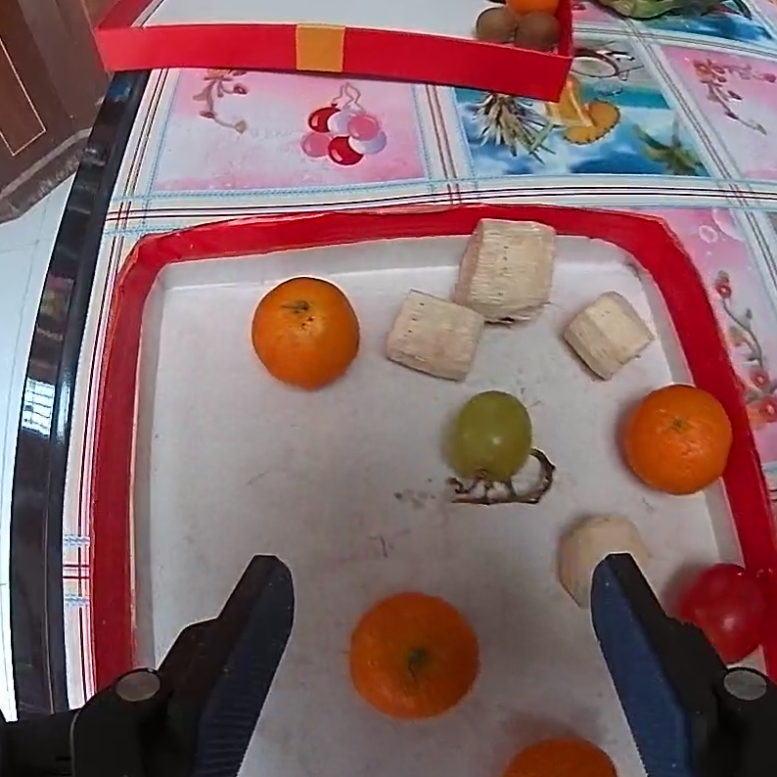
Query: A bar sliding in from the right side of the image would reach which one last, the red tomato at <722, 608> or the orange at <415, 656>?
Result: the orange
Query: Turn the photo upside down with a half-turn. Is the red tomato at <722, 608> then to the left or right of the green grape at <491, 434>?
Result: left
